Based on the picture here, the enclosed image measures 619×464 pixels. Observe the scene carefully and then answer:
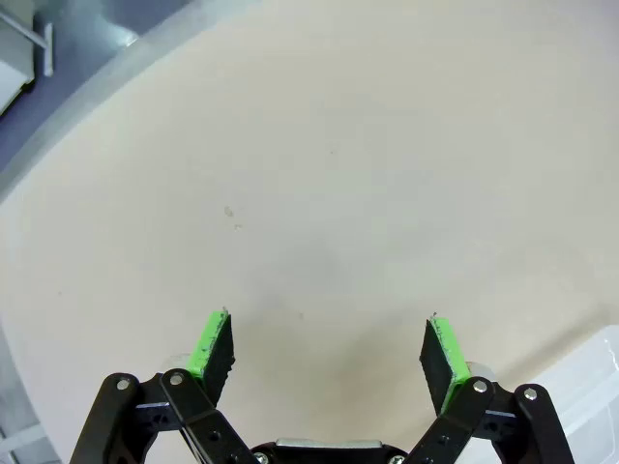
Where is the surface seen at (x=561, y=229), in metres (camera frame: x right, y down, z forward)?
(0.190, -0.006, 0.217)

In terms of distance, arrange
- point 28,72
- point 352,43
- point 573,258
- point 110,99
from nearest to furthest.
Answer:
point 573,258
point 352,43
point 110,99
point 28,72

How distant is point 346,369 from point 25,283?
33.3 cm

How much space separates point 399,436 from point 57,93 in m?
1.611

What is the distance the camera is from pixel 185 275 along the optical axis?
0.254 metres

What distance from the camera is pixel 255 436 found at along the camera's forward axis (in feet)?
0.771

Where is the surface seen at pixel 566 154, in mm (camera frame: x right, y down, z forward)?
(204, -66, 221)

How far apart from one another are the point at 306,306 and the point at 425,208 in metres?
0.107

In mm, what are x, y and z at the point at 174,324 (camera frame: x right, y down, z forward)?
(-104, 67, 252)

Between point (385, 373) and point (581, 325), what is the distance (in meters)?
0.161

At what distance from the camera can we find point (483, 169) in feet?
0.755

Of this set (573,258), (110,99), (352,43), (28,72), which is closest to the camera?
(573,258)

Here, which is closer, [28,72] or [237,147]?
[237,147]

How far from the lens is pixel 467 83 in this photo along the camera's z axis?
0.237 meters

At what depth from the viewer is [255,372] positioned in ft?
0.786

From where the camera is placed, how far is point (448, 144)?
0.773 ft

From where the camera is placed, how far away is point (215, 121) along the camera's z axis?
0.863 ft

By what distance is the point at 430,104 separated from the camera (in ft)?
0.787

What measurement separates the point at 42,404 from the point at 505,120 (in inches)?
20.38

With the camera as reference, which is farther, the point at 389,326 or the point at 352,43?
the point at 352,43

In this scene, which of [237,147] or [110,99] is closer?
[237,147]

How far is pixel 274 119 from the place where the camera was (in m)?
0.256

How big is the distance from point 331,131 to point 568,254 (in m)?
0.204
